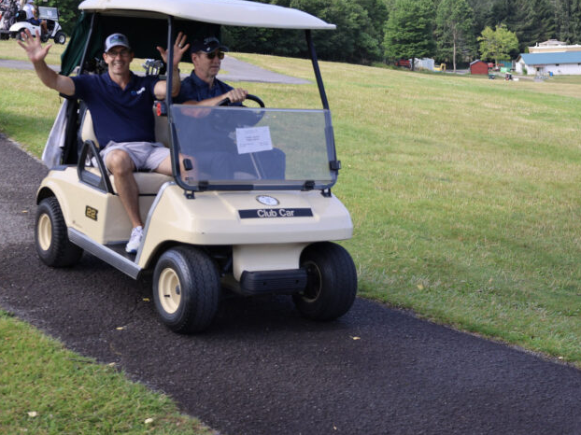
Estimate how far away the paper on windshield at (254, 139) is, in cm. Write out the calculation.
Endpoints: (235, 140), (272, 140)
Real size ≈ 25.1 cm
Size in pixels = 272 - 235 = 37 px
Focal length ≈ 820 px
Depth = focal length * real size / size in pixels = 820 * 25.1 / 37 = 556.3 cm
